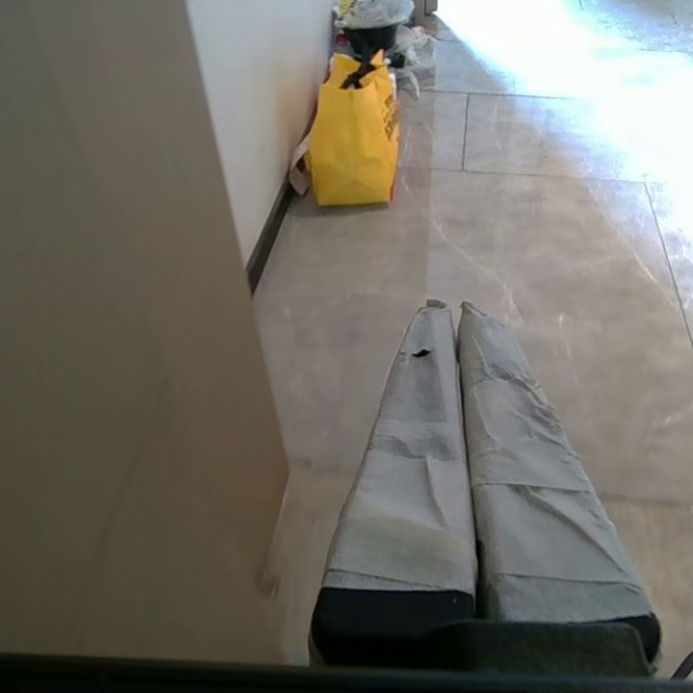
- real length of the yellow bag: 0.30 m.
- measured depth of the yellow bag: 1.22 m.
